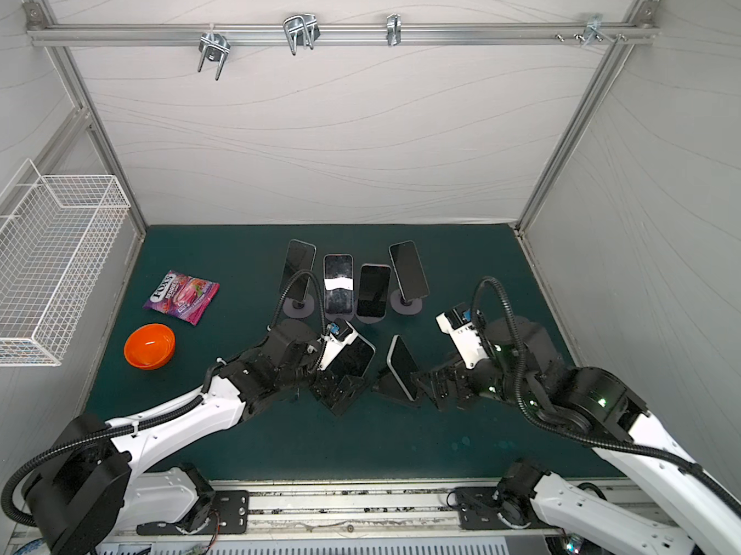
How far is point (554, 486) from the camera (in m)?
0.64
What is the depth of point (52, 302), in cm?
58.6
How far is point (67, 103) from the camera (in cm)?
91.2
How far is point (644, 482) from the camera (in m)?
0.45
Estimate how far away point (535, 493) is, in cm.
63.8
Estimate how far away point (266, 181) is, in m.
1.16
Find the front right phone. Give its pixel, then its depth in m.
(397, 353), 0.779 m
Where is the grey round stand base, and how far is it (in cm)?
(292, 307), 105.5 cm
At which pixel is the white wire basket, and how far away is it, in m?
(32, 269), 0.728 m
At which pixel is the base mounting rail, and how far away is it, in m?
(339, 508), 0.767 m
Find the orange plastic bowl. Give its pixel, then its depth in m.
(151, 345), 0.951 m
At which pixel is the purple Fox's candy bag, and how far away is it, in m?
(181, 297), 1.043 m
